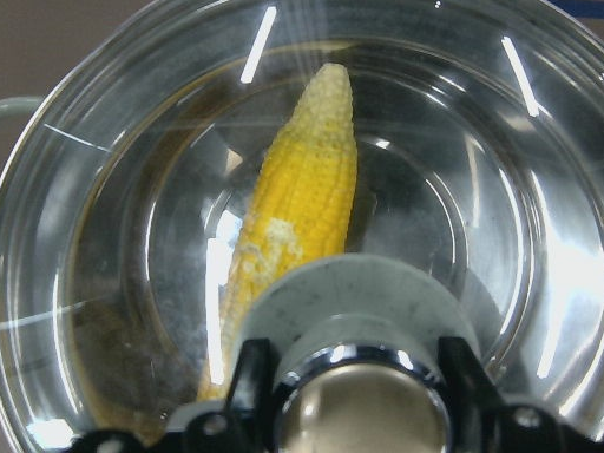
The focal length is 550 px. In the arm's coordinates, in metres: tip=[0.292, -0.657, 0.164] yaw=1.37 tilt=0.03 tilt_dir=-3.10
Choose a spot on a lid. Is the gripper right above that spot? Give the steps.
Lid: pixel (524, 175)
Spot straight below the gripper: (354, 371)
Offset right in the image ≈ 0.081 m
Offset up in the image ≈ 0.049 m
Image right, in the arm's axes = (cos(yaw), sin(yaw)) = (cos(1.37), sin(1.37)) = (0.199, 0.980)
Image up, in the arm's axes = (-sin(yaw), cos(yaw)) = (-0.980, 0.199)
Move = offset right × image right + offset up × image up = 0.081 × (0.199, 0.980) + 0.049 × (-0.980, 0.199) = (-0.032, 0.089) m
Target = tip + move = (0.292, -0.657) + (-0.032, 0.089) = (0.260, -0.568) m
Distance to move = √((-0.032)² + 0.089²) = 0.095 m
Lined up (within 0.02 m)? 0.095 ≥ 0.02, so no
